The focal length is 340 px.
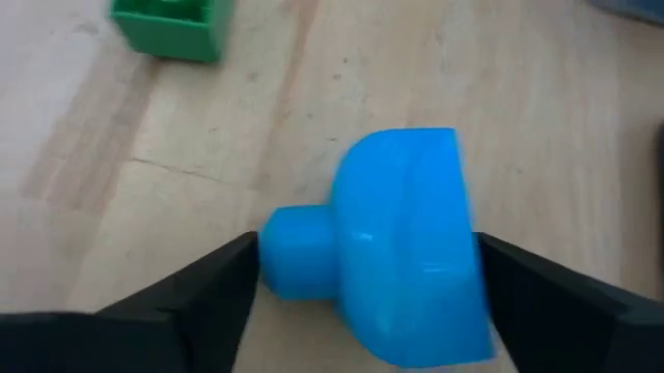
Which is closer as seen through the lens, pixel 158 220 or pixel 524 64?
pixel 158 220

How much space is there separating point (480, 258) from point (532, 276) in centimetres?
2.0

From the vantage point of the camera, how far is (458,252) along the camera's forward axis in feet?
0.271

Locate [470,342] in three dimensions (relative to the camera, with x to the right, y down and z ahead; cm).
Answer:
(3.2, 3.7, 7.9)

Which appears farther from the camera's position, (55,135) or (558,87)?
(558,87)

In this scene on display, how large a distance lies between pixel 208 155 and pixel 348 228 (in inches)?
2.39

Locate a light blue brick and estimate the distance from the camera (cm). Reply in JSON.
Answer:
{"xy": [399, 244], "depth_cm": 8.2}

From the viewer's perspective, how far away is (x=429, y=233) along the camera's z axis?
3.31 inches

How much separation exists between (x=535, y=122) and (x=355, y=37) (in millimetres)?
83

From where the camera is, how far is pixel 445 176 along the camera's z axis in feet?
0.297

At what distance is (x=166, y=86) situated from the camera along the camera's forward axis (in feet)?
0.398

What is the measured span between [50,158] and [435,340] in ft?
0.426

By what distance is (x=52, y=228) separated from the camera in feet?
0.341

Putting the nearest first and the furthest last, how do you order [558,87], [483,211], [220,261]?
[220,261] → [483,211] → [558,87]

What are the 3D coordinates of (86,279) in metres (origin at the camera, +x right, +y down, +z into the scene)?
(-0.076, 0.028, 0.102)

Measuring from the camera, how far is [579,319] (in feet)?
0.208

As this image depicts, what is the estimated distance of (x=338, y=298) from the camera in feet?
0.290

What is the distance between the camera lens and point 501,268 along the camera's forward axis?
87 millimetres
